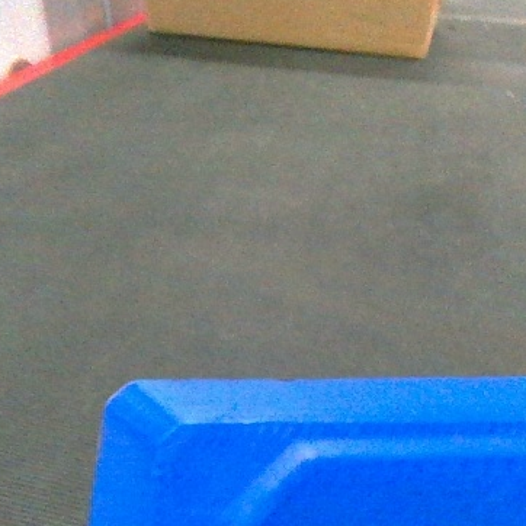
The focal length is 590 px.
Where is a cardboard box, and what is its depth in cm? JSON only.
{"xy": [377, 12], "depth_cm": 86.2}
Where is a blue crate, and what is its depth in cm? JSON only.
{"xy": [379, 522], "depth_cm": 6.1}
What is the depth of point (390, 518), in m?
0.061
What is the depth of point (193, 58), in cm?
86.7
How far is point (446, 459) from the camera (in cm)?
6.4
